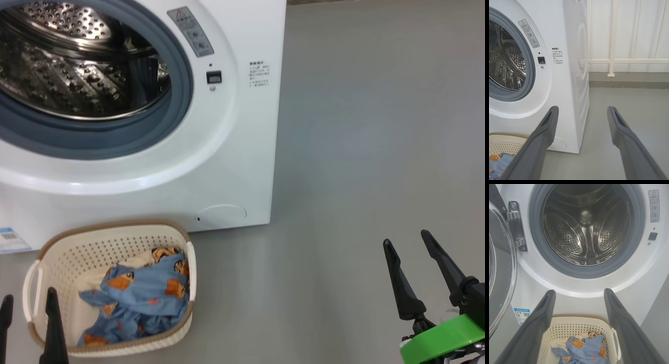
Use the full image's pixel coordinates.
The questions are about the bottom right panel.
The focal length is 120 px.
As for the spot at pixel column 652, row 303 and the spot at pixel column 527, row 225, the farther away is the spot at pixel column 652, row 303.
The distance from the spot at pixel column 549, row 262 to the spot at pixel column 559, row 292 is 5 inches.
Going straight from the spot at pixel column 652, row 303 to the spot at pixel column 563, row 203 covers 19 inches.
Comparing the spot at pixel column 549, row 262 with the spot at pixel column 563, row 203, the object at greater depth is the spot at pixel column 549, row 262.
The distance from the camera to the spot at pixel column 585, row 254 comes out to 17 inches.
